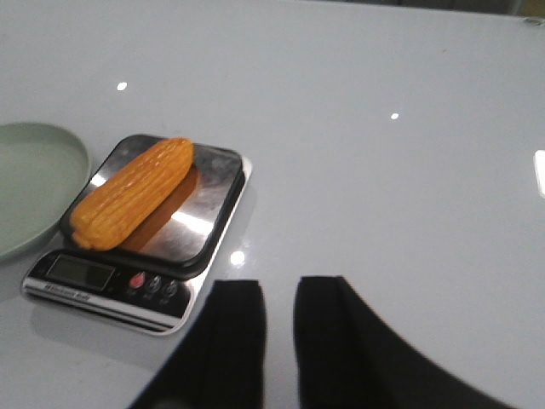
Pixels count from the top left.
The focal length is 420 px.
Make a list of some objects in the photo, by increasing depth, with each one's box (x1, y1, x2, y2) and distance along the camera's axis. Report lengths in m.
1. black digital kitchen scale: [21, 135, 251, 335], 0.344 m
2. light green plate: [0, 123, 91, 260], 0.460 m

